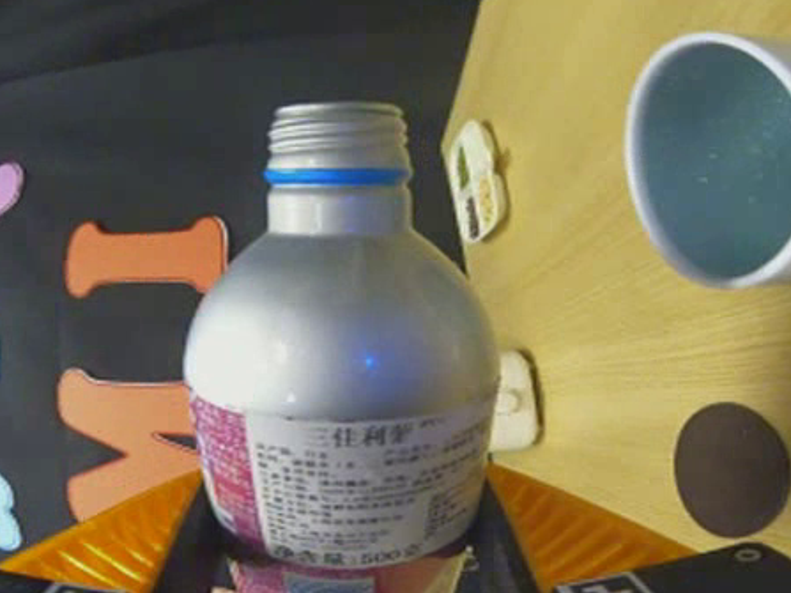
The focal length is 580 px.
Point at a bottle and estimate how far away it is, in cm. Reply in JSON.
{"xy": [340, 372], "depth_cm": 9.2}
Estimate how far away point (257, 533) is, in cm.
10.5
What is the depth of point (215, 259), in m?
0.97
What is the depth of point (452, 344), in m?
0.10
